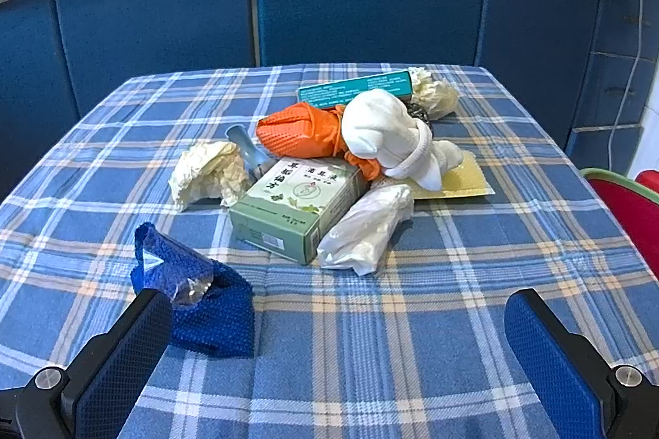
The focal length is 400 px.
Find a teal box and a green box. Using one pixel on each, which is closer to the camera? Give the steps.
Teal box: pixel (324, 96), depth ≈ 30.4 cm
Green box: pixel (295, 203), depth ≈ 24.9 cm
Depths: 24.9 < 30.4
Closer: green box
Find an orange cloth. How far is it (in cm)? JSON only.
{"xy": [303, 131], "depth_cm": 27.8}
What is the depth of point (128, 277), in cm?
22.3
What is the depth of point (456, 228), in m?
0.269
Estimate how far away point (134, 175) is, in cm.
32.0
